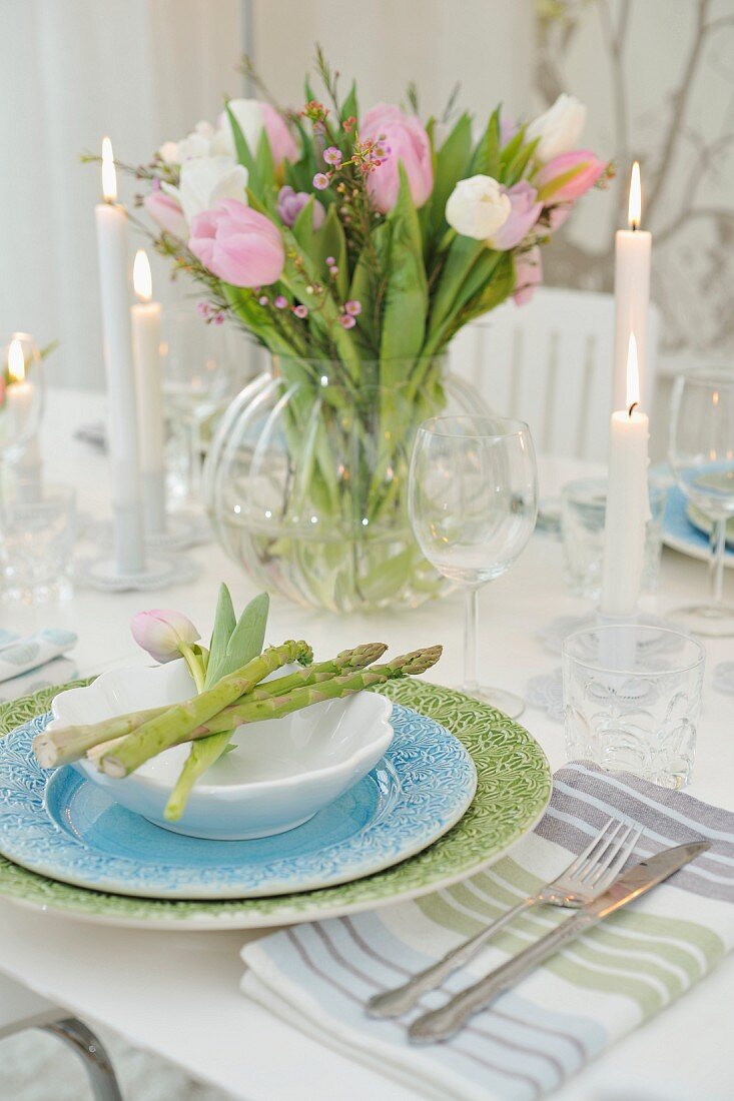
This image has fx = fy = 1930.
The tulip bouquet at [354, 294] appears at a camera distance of 1.328 m.
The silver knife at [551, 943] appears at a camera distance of 0.924 m.
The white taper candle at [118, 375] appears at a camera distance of 1.477 m.
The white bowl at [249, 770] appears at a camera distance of 1.057 m.
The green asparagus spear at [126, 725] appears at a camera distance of 0.970 m.
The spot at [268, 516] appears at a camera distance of 1.404 m.
